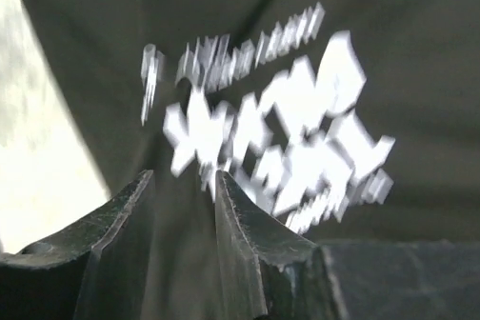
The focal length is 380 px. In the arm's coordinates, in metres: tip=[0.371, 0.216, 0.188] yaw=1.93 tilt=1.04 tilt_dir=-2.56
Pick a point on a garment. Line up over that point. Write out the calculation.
Garment: at (368, 3)
Going straight down, the gripper lands at: (262, 180)
Offset right in the picture ≈ 0.085 m
Offset up in the picture ≈ 0.138 m
Picture right, in the arm's axes = (cos(yaw), sin(yaw)) = (cos(1.93), sin(1.93)) = (-0.352, 0.936)
Picture up, in the arm's axes = (-sin(yaw), cos(yaw)) = (-0.936, -0.352)
Move = offset right * picture right + offset up * picture up = 0.085 * (-0.352, 0.936) + 0.138 * (-0.936, -0.352) = (-0.159, 0.031) m
Target = tip + move = (0.371, 0.216) + (-0.159, 0.031) = (0.212, 0.247) m
Length of the move = sqrt((-0.159)^2 + 0.031^2) = 0.162 m
Lined up already (within 0.02 m)? 0.162 >= 0.02, so no
